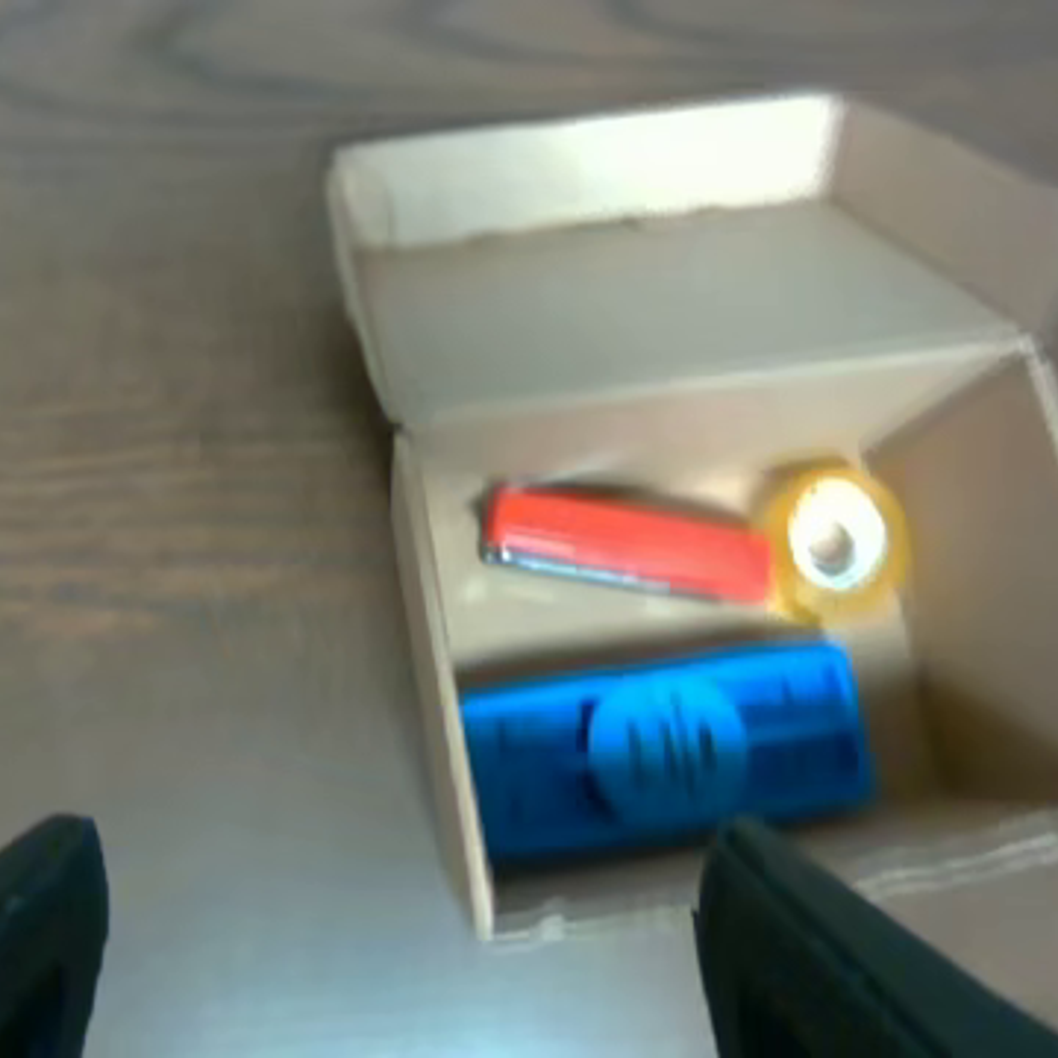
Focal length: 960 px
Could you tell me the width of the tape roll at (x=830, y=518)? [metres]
0.049 metres.
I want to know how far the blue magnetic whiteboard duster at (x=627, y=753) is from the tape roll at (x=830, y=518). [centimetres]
12.1 centimetres.
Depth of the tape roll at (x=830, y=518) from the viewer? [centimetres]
35.0 centimetres.
